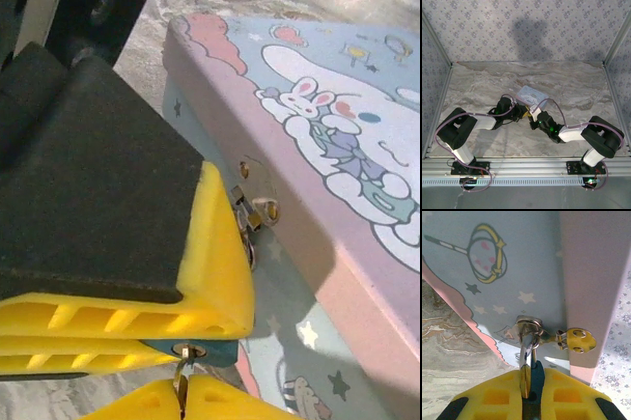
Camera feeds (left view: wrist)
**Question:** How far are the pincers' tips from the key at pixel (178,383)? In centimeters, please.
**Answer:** About 0.9 cm.

